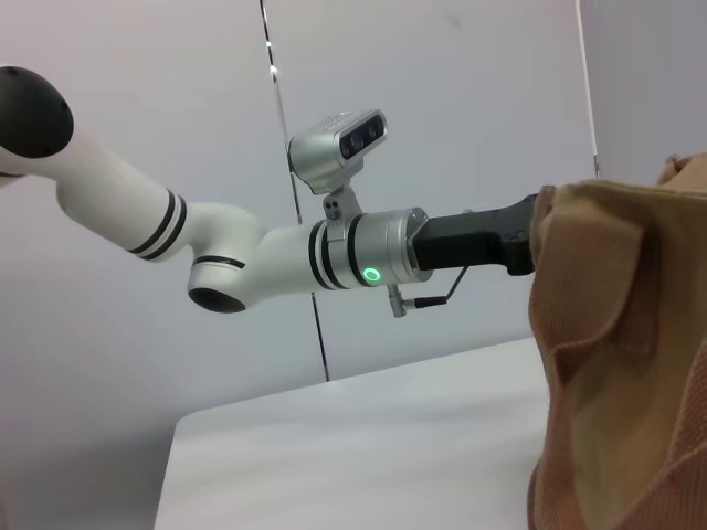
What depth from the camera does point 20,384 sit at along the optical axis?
78.7 cm

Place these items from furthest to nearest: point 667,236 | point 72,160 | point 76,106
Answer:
1. point 76,106
2. point 72,160
3. point 667,236

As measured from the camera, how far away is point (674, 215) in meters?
0.24

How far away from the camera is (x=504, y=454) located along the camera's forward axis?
533 mm

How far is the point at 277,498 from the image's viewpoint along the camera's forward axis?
52.0cm

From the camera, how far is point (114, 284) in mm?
795

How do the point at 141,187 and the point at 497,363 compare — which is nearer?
the point at 141,187

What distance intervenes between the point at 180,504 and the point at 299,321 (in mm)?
327

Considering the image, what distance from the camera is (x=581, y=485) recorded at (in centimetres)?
24.7

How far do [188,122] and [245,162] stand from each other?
0.08 meters

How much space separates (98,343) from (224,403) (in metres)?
0.17

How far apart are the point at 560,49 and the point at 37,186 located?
66.0cm

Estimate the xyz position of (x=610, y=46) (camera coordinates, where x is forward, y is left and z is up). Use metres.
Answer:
(0.817, -0.301, 0.266)

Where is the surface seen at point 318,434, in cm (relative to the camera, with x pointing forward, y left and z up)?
(64.8, 4.1, -16.2)

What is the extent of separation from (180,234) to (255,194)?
0.902 feet

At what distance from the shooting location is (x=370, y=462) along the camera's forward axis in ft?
1.84

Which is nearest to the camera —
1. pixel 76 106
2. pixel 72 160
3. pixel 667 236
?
pixel 667 236

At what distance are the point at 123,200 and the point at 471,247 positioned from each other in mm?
266

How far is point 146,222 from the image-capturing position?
20.89 inches

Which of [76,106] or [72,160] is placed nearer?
[72,160]

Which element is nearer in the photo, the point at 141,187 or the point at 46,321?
the point at 141,187

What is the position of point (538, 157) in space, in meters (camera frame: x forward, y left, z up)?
(0.875, -0.231, 0.143)

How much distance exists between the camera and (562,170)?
0.88 metres
